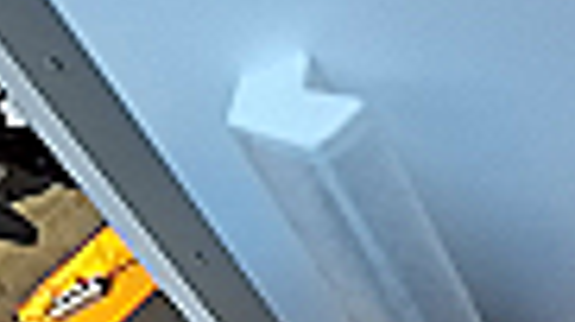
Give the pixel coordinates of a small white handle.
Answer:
[363, 230]

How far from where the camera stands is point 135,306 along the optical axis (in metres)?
1.857

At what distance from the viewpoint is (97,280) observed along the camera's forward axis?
6.585 ft

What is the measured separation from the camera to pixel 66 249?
2336 mm

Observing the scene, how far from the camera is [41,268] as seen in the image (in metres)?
2.304

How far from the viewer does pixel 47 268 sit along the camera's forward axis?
228.3cm
